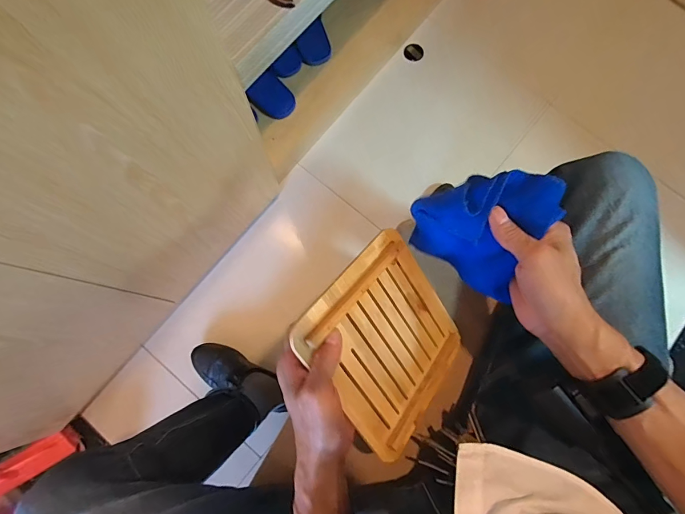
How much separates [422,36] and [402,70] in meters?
0.114

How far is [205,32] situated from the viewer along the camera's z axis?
0.432 m

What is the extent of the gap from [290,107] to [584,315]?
0.843 m

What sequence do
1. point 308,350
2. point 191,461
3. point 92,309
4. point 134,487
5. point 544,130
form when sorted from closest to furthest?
point 308,350, point 134,487, point 191,461, point 92,309, point 544,130

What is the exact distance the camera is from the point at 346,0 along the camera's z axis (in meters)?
0.985

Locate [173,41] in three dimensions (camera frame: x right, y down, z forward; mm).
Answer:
(-182, -232, 408)

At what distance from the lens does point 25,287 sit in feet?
1.580

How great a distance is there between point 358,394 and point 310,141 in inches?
32.23

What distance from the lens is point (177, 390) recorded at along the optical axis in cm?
88.9

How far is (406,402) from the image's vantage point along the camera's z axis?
416mm

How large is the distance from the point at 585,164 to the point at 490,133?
68.6 centimetres

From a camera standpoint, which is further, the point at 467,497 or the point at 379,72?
the point at 379,72

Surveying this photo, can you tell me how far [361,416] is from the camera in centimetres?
37.8

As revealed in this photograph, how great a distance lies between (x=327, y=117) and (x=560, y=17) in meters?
1.308

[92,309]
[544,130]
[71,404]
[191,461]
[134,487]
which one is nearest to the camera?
[134,487]

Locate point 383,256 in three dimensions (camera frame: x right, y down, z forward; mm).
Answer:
(45, 0, 418)

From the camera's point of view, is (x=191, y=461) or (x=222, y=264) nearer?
(x=191, y=461)

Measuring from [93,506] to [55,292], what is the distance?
28.7 centimetres

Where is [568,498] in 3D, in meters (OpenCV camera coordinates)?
(0.204, 0.217, 0.341)

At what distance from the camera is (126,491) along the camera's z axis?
0.416 metres

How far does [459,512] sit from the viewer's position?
342 millimetres

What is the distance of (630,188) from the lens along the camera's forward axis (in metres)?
0.432

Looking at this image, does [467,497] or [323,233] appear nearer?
[467,497]
